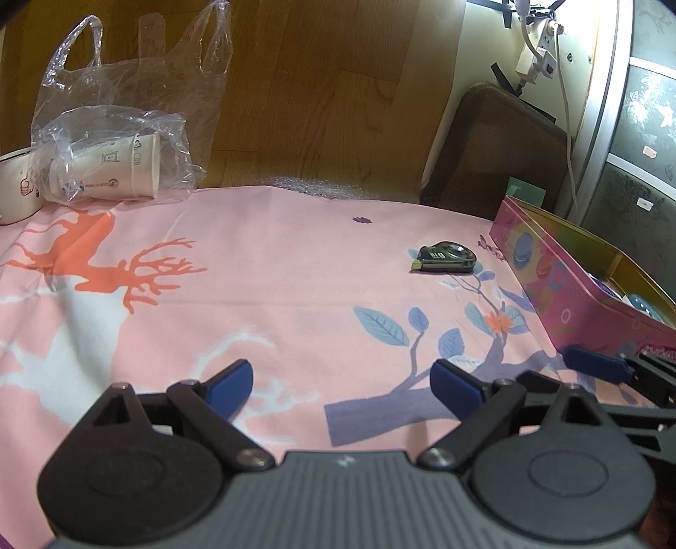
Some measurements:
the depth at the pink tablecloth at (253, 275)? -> 23.1 centimetres
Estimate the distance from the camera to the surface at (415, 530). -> 4.0 centimetres
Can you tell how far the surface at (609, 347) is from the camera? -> 21.1 centimetres
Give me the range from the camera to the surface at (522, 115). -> 45.3 centimetres
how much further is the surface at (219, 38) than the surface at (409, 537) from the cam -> 24.6 centimetres
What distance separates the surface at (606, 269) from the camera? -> 46.0 centimetres
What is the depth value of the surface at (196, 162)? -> 37.7 centimetres
